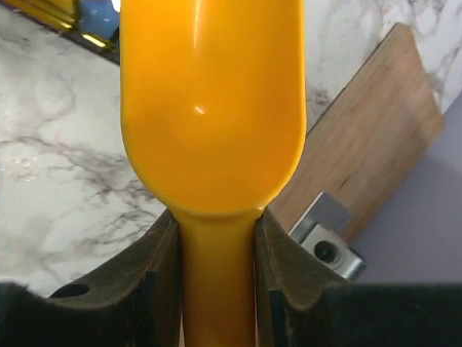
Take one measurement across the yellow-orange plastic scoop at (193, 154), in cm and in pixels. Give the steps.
Actual size ≈ 5.4 cm
Endpoints: (128, 156), (300, 153)
Apparent size = √((300 - 128)² + (156 - 153)²) = 172 px
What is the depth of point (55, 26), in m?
0.202
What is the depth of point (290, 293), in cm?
6.8
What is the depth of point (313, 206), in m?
0.437
